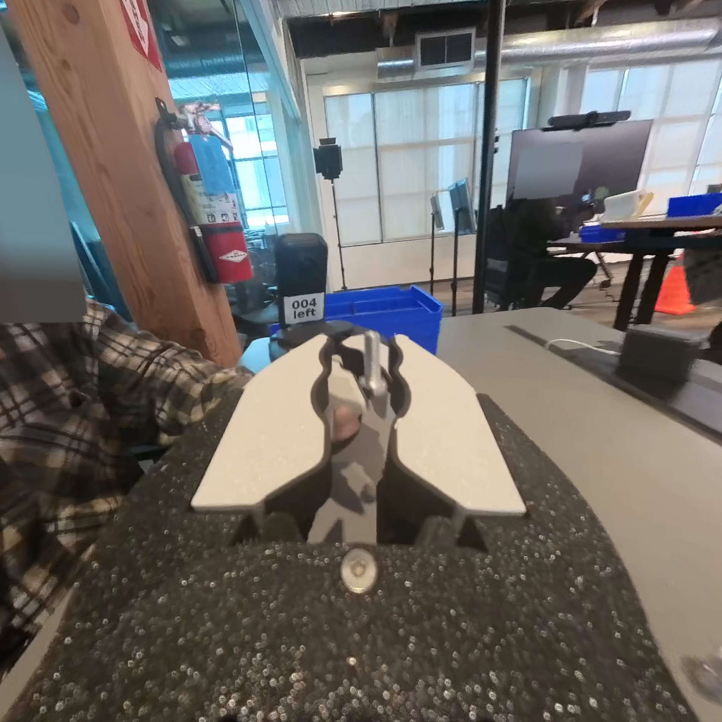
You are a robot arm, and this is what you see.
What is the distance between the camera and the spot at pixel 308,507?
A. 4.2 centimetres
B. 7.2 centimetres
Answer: B
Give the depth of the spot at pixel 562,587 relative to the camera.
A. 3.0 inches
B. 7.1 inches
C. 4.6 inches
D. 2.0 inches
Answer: D
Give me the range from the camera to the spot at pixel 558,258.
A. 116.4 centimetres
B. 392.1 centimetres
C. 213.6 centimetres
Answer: C
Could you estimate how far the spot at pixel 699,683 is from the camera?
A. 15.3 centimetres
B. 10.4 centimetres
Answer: A
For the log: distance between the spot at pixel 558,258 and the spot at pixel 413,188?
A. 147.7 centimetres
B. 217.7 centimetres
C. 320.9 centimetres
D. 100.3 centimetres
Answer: C
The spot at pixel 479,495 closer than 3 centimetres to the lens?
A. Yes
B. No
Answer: B
